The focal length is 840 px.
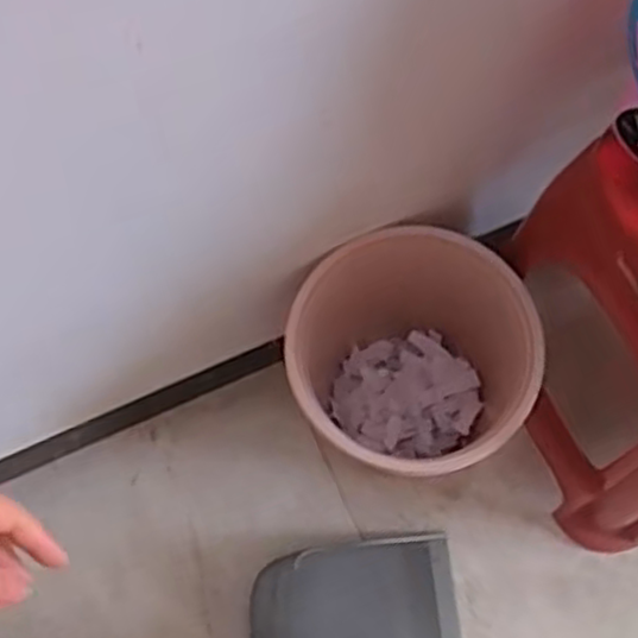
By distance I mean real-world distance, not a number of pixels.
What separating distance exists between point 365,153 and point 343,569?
0.54 meters

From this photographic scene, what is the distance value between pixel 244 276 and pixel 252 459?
1.074 feet

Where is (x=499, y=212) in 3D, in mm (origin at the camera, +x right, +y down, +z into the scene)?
(199, -118, 924)

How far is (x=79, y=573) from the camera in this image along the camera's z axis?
1022mm

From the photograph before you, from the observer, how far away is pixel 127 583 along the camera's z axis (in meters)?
1.02

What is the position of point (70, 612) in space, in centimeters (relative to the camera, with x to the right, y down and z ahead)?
(-30.0, 35.4, 101.0)

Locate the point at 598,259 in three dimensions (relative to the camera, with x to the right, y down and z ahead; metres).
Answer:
(0.247, -0.053, 0.739)

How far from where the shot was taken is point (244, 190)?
0.70 m

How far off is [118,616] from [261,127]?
0.66m

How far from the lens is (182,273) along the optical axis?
0.76 metres

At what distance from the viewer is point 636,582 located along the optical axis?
99.3cm

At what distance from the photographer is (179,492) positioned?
1051 mm

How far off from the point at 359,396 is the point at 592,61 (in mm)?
478

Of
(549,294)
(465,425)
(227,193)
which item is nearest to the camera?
(227,193)

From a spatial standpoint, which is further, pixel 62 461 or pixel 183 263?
pixel 62 461

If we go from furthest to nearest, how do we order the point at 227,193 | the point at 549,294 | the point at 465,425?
the point at 549,294 → the point at 465,425 → the point at 227,193

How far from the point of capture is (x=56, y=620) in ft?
3.31

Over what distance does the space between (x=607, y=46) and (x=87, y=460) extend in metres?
0.77

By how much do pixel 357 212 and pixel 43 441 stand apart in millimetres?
470

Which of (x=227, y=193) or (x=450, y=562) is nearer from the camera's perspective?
(x=227, y=193)

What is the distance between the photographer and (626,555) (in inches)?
39.53

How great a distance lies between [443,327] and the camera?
1.03 m

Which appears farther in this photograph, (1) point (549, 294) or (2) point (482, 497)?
(1) point (549, 294)
